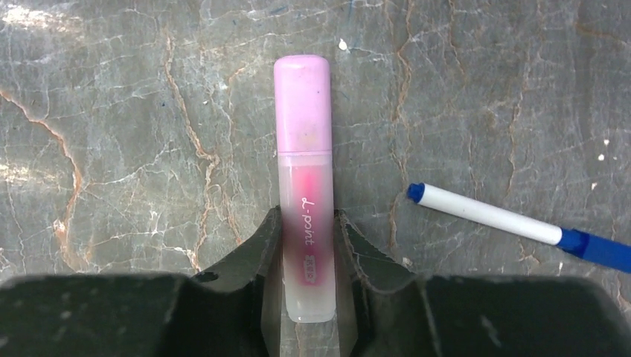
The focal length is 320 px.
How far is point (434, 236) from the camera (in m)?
0.155
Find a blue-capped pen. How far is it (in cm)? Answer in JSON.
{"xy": [597, 249], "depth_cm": 14.1}
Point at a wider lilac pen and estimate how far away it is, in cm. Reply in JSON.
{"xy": [300, 71], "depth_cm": 13.0}
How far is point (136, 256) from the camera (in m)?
0.157
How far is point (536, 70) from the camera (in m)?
0.147
